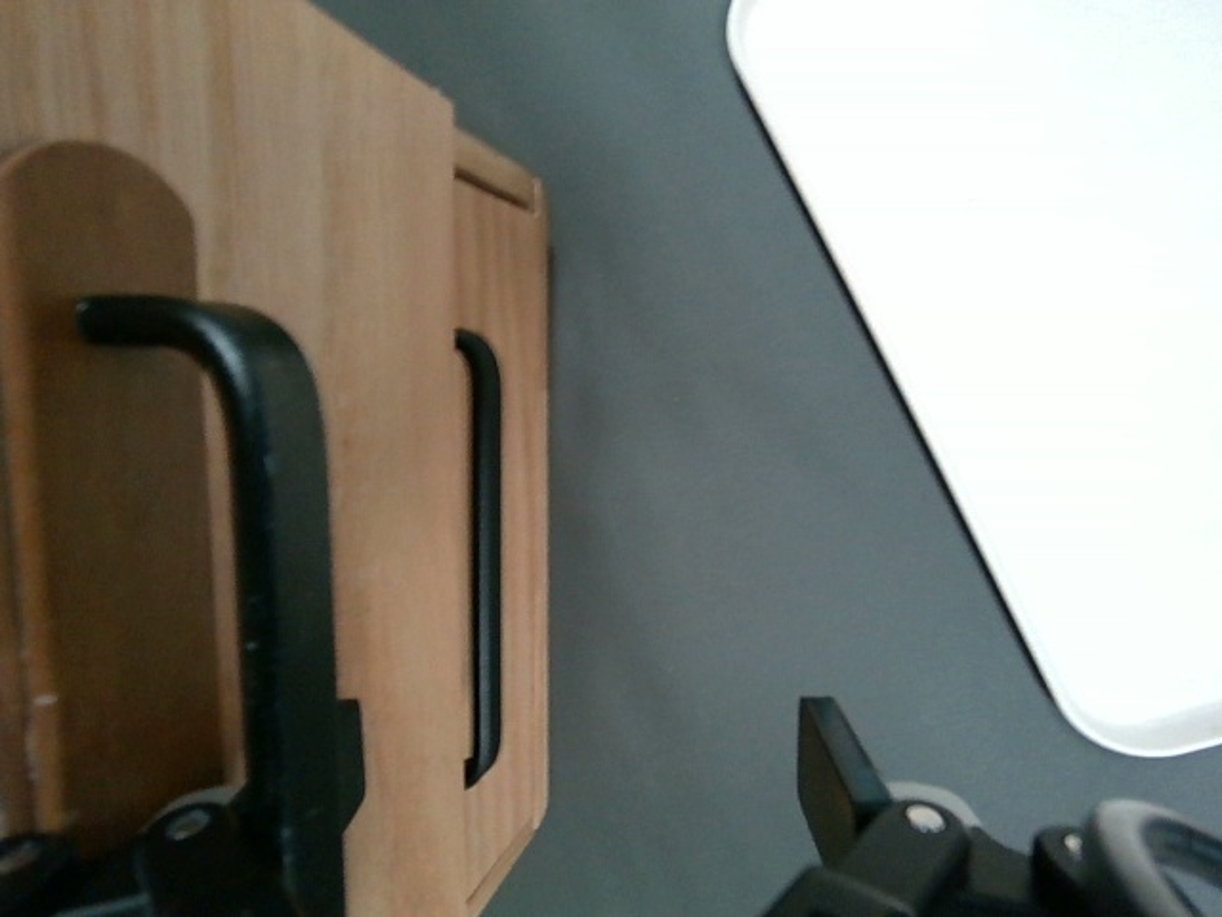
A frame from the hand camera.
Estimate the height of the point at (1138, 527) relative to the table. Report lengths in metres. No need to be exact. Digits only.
0.00

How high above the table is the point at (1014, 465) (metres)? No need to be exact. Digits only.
0.00

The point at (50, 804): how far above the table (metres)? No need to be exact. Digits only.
0.29

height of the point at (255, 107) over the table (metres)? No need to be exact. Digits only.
0.24

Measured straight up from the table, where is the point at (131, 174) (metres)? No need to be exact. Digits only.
0.26

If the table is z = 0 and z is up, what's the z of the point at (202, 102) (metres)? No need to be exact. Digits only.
0.25

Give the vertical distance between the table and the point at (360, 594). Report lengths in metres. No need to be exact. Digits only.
0.21

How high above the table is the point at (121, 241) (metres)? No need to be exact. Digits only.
0.27

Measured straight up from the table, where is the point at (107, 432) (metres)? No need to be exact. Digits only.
0.27

